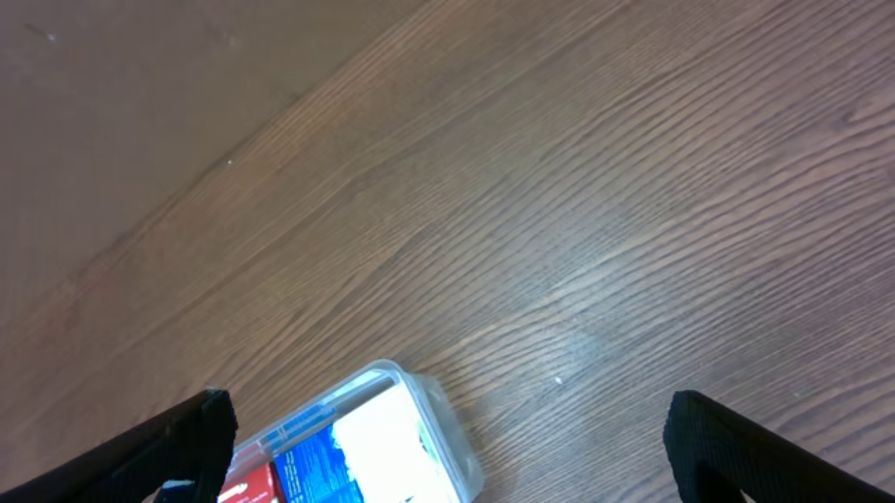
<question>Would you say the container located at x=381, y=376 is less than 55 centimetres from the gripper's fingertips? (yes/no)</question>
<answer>yes</answer>
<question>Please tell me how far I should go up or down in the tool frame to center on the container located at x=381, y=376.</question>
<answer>down: 18.5 centimetres</answer>
